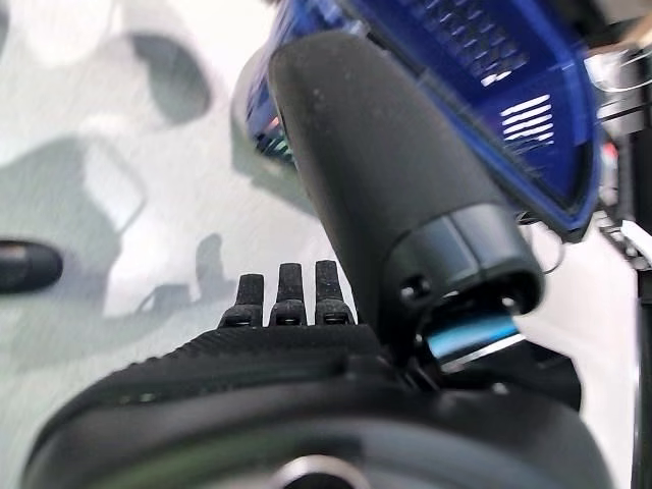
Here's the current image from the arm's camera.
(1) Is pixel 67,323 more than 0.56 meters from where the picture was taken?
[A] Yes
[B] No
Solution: [B]
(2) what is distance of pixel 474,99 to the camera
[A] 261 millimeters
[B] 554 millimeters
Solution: [B]
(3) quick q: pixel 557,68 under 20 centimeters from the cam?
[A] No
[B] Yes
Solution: [A]
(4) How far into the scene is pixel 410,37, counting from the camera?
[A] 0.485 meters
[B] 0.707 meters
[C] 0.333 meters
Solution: [A]
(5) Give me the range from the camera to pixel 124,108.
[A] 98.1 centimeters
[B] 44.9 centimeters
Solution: [B]
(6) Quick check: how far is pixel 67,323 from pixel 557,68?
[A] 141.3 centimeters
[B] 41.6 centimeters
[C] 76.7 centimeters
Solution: [C]
